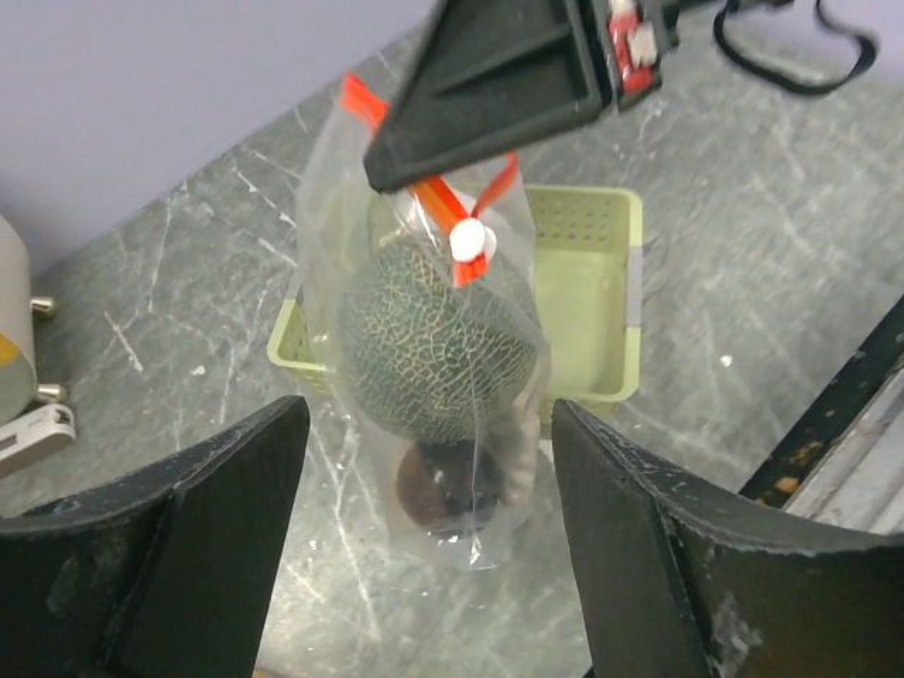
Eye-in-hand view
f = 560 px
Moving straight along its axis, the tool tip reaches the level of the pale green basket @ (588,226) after 35 centimetres.
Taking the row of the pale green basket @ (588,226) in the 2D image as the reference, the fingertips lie below it.
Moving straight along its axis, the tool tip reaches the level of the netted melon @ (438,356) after 6 centimetres.
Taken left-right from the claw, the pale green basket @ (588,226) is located 13 centimetres to the right.
